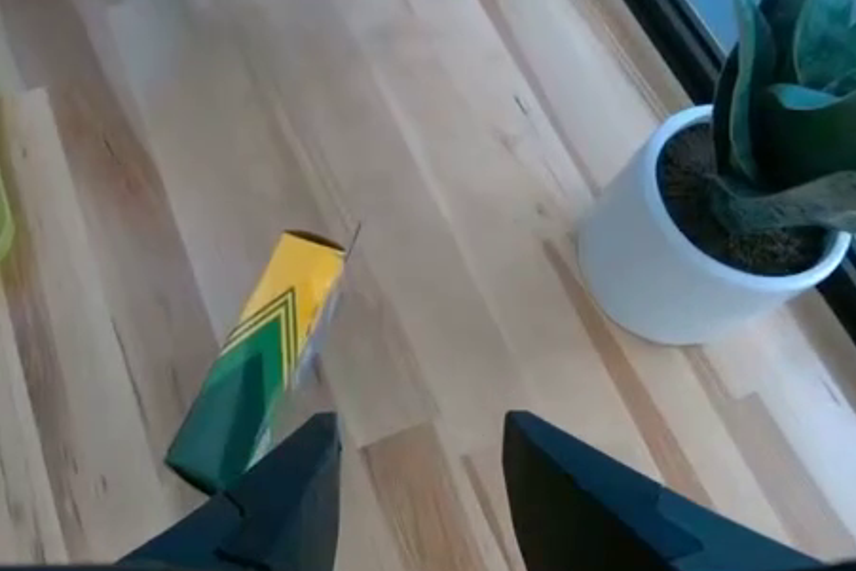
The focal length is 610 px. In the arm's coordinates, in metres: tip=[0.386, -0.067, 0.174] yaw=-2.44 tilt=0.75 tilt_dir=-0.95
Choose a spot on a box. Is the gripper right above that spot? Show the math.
Box: at (257, 359)
Spot straight below the gripper: (366, 522)
Error right in the image ≈ -0.045 m
Error up in the image ≈ 0.049 m
Image right, in the arm's axes = (cos(yaw), sin(yaw)) = (cos(-2.44), sin(-2.44)) = (-0.764, -0.645)
Image up, in the arm's axes = (-sin(yaw), cos(yaw)) = (0.645, -0.764)
Move = error right × image right + error up × image up = -0.045 × (-0.764, -0.645) + 0.049 × (0.645, -0.764) = (0.066, -0.008) m
Target = tip + move = (0.386, -0.067) + (0.066, -0.008) = (0.452, -0.075) m
Distance to move = √(0.066² + (-0.008)²) = 0.066 m
Lined up (within 0.02 m)? 0.066 ≥ 0.02, so no
